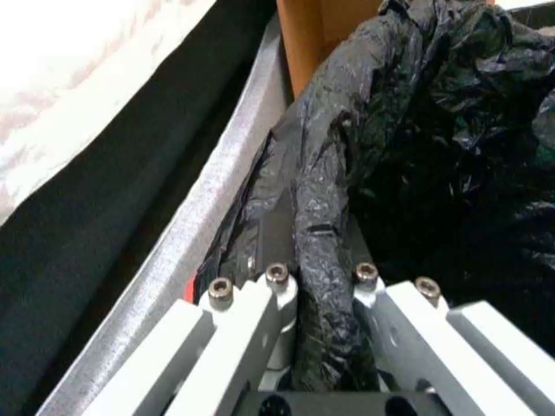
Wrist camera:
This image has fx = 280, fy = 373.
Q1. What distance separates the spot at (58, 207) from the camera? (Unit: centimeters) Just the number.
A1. 30.1

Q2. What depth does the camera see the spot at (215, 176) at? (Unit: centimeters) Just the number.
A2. 43.8

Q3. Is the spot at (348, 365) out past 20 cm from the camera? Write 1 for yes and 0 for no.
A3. 0

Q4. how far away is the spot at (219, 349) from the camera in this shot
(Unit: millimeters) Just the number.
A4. 70

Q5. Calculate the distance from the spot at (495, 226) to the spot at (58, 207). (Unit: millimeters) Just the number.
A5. 401

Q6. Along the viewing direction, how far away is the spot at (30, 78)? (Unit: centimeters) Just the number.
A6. 22.4

